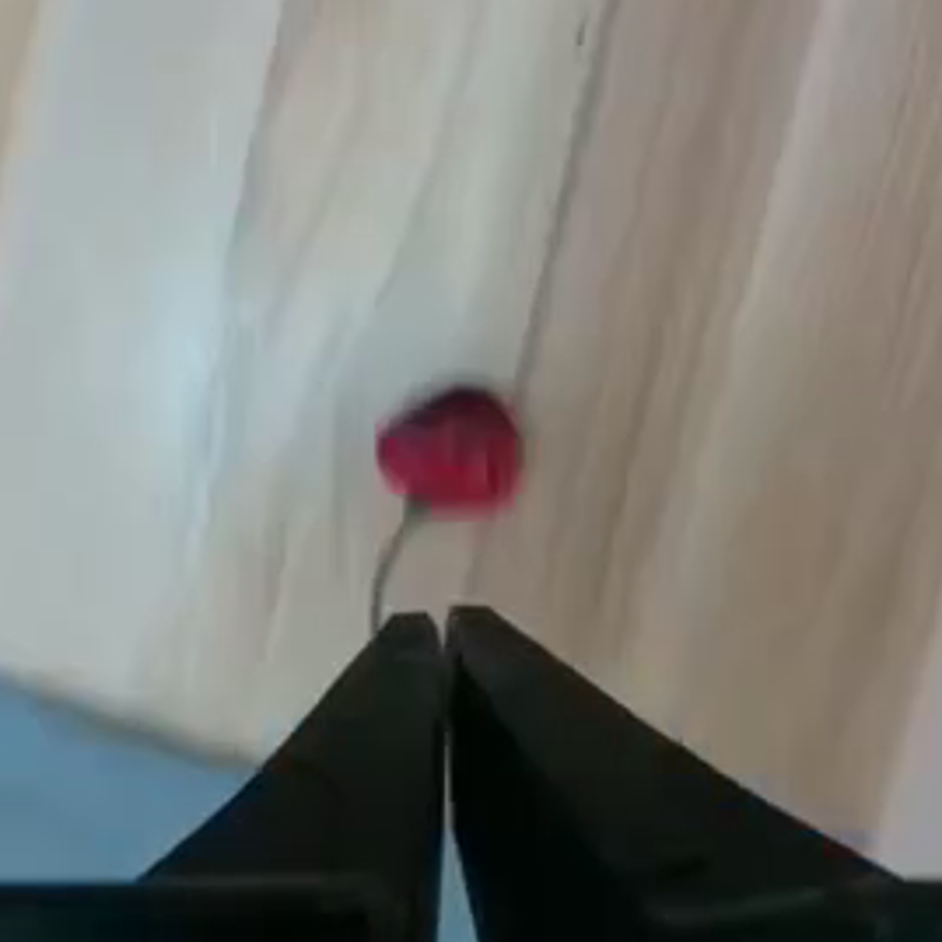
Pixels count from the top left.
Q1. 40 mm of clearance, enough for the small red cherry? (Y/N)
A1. Y

